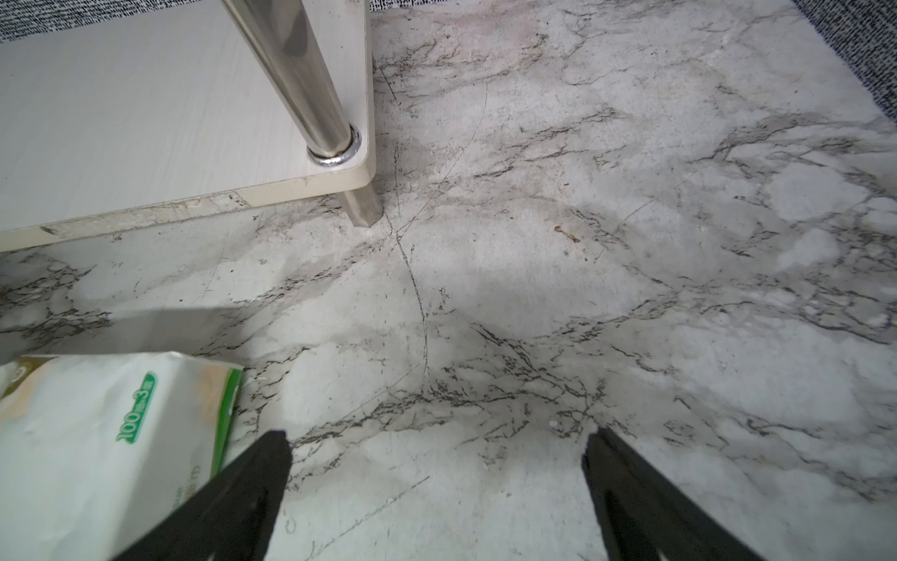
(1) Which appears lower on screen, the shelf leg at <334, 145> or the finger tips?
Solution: The finger tips.
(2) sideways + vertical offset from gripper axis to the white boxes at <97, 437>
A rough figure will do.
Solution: 0.15 m left / 0.03 m down.
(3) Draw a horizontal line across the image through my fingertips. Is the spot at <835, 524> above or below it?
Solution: Below.
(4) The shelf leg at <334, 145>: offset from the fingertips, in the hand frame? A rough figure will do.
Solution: 0.06 m left / 0.07 m up / 0.11 m forward.
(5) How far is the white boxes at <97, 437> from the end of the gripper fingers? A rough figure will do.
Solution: 0.15 m.
